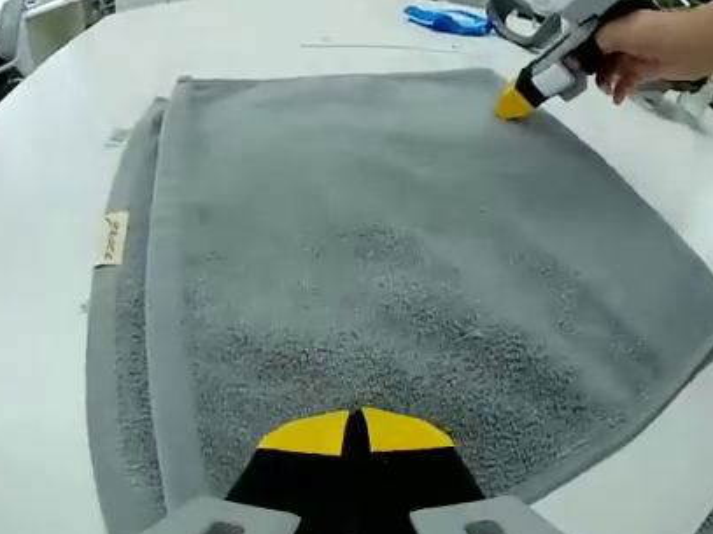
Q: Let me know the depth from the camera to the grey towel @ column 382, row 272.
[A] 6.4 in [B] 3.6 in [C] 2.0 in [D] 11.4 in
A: A
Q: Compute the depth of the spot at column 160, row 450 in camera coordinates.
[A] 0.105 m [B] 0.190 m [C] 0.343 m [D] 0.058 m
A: A
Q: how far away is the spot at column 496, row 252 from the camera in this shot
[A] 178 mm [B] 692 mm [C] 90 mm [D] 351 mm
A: A
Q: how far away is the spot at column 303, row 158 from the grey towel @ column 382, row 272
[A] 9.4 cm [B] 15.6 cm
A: A
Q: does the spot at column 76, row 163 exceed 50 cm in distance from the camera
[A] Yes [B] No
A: B
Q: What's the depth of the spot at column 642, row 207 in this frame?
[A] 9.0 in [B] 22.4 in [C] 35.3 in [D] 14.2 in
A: A
